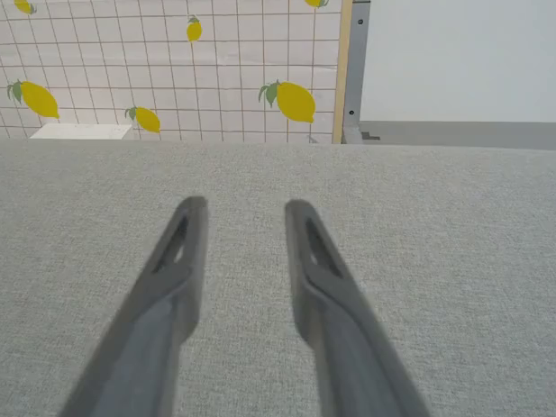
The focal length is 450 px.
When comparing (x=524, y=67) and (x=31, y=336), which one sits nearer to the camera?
(x=31, y=336)

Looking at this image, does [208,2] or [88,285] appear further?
[208,2]

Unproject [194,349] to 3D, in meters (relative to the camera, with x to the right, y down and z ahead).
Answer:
(-0.044, 0.074, 0.237)

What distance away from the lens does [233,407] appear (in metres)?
0.21

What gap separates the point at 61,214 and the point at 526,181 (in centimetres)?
37.5

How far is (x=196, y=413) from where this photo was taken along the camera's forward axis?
211 mm

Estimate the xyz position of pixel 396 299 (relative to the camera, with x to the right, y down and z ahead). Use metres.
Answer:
(0.066, 0.051, 0.267)

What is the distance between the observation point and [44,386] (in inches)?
8.53

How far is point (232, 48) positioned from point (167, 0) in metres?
0.15

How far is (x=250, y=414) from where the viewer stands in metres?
0.21

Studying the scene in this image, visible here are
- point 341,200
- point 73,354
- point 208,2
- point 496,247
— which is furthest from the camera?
point 208,2

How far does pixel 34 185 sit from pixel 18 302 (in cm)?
14.4

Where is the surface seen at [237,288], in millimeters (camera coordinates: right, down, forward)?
(-25, 48, 271)

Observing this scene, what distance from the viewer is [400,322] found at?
0.25 meters

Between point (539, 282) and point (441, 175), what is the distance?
0.422 feet

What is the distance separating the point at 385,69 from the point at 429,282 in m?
0.87

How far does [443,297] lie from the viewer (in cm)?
27.0

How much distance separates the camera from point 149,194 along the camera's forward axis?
35.5 centimetres

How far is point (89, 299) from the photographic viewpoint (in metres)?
0.26

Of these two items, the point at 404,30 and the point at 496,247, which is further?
the point at 404,30

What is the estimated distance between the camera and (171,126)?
0.97 metres

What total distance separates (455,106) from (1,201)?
101.9 centimetres

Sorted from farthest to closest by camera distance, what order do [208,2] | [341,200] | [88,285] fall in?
[208,2], [341,200], [88,285]
